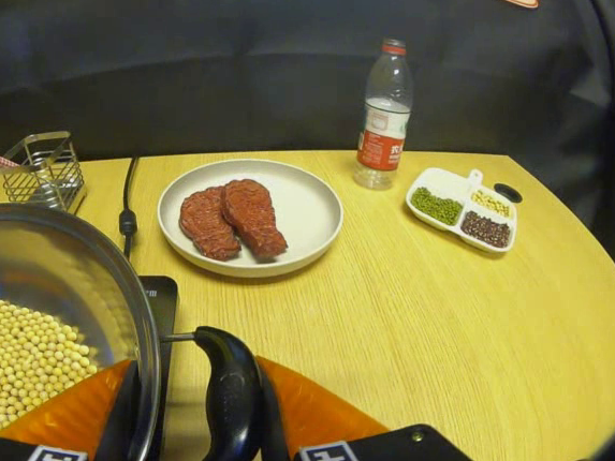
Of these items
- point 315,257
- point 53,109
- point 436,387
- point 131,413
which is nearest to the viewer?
point 131,413

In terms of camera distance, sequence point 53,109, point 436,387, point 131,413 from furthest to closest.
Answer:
point 53,109 → point 436,387 → point 131,413

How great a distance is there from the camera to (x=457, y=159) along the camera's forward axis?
1.978 feet

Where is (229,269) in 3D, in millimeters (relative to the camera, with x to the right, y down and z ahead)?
(-70, 40, 303)

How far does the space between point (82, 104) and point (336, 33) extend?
0.404 metres

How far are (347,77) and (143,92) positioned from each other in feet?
1.023

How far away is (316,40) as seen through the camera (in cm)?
43.8

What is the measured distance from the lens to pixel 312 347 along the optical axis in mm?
272

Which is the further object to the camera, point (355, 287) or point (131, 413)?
point (355, 287)

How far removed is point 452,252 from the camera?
0.391m

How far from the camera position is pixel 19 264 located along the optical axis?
0.530 feet

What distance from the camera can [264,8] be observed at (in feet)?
1.270

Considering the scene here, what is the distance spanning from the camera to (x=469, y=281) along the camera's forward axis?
1.162ft

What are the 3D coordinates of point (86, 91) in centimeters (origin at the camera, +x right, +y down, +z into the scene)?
(-30.4, -23.7, 38.5)

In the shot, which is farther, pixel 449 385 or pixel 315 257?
pixel 315 257

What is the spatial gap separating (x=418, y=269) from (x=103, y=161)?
0.476 m

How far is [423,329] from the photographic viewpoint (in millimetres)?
299

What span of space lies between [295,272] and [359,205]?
0.158 m

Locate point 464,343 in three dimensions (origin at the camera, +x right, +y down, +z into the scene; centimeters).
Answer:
(15.9, 11.6, 28.9)

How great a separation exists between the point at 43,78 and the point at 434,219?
584 mm

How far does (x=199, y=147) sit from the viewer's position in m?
0.508

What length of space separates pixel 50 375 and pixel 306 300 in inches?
8.84

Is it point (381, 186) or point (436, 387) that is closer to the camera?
point (436, 387)
